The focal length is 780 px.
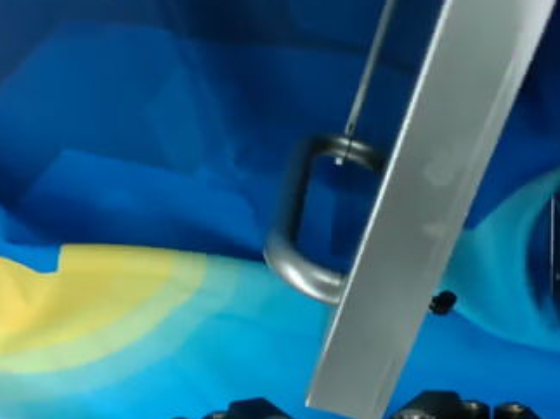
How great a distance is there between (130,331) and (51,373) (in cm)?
7.7

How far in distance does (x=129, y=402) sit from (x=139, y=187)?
7.17 inches

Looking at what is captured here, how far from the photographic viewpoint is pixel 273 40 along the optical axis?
0.490 meters

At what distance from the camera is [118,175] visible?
21.39 inches

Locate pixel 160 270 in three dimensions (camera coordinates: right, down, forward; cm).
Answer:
(-8.0, 4.1, 53.5)

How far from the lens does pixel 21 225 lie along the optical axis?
0.537m

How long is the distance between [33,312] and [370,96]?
0.278 meters

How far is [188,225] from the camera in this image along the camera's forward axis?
1.800 ft

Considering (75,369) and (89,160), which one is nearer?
(89,160)

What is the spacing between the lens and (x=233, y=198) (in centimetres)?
53.2

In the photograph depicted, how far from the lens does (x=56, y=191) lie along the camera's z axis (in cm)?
55.4

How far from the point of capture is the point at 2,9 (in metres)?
0.506

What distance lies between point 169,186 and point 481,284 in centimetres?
22.2

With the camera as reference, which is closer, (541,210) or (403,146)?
(403,146)

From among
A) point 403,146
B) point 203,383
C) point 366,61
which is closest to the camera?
point 403,146

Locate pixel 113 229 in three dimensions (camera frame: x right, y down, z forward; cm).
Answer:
(-11.5, 1.4, 55.8)

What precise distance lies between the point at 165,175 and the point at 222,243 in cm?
6.0

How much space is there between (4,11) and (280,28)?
17.2 centimetres

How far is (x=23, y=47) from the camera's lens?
0.514m

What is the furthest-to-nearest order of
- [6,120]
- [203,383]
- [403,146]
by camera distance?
[203,383] > [6,120] > [403,146]

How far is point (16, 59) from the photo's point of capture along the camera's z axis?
518 mm

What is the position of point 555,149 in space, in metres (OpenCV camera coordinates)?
(0.174, -0.038, 0.481)

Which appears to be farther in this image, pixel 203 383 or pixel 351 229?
pixel 203 383
